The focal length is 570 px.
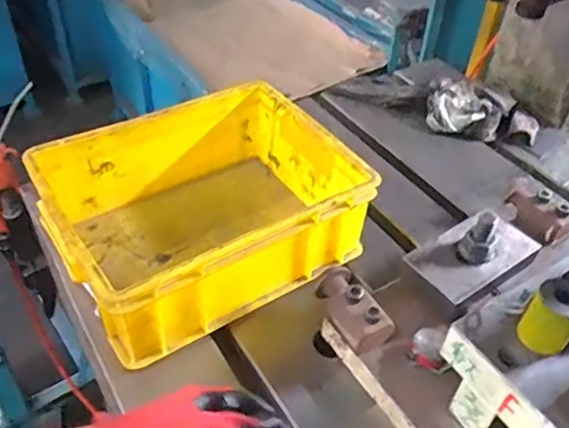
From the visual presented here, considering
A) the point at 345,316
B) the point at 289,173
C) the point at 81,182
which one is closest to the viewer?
the point at 345,316

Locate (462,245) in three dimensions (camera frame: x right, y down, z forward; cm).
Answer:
(20.8, 3.7, 66.2)

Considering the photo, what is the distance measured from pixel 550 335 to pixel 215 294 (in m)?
0.334

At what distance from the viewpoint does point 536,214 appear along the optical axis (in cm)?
75.8

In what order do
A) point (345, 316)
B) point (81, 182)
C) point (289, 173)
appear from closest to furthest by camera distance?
point (345, 316)
point (81, 182)
point (289, 173)

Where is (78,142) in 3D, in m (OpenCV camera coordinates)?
(-0.269, -0.093, 0.739)

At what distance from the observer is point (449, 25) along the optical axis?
189.2 cm

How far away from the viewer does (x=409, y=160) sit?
0.994 metres

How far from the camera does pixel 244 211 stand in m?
0.802

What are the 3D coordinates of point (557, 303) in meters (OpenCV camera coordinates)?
(0.226, 0.074, 0.468)

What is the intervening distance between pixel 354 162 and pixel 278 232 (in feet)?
0.521

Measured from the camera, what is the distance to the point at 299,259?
2.229ft

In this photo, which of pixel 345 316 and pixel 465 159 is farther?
pixel 465 159

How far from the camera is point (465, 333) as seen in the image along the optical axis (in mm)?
498

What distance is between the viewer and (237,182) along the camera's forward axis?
0.854 m

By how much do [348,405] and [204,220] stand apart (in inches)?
12.77

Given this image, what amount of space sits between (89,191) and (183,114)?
0.552 feet

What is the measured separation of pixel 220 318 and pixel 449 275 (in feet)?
0.873

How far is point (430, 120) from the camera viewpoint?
3.341 ft

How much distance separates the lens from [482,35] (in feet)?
4.776

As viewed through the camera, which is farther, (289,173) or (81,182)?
(289,173)

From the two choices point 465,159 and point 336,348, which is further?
point 465,159

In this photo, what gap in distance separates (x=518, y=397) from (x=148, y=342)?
0.361 meters
